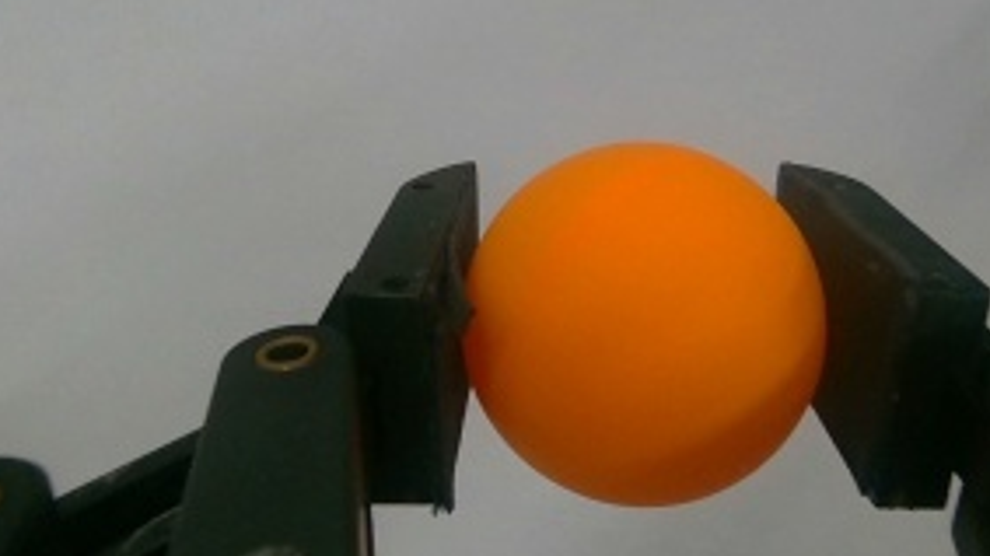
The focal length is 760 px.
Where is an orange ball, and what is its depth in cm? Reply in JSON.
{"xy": [648, 319], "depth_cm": 8.0}
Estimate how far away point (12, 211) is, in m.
0.24
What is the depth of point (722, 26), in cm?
31.1
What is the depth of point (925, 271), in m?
0.07
